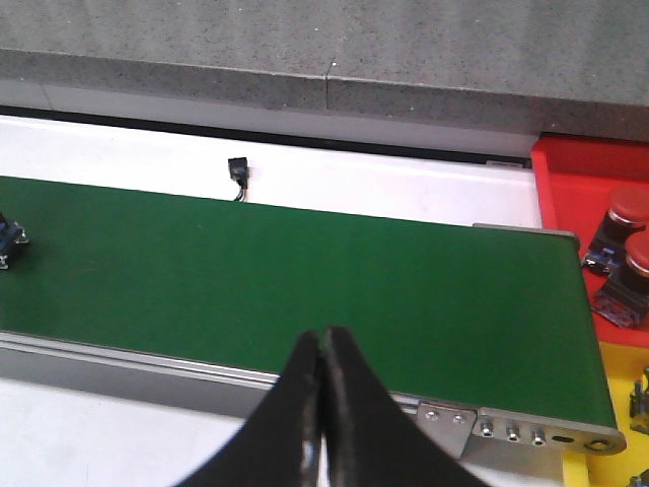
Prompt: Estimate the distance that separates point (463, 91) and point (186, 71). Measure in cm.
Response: 28.9 cm

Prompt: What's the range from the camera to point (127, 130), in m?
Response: 0.618 m

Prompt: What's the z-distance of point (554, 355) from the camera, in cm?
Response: 31.0 cm

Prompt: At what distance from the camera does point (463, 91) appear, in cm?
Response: 48.4 cm

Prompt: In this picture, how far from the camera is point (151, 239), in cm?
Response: 38.9 cm

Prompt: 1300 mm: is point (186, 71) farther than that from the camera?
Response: no

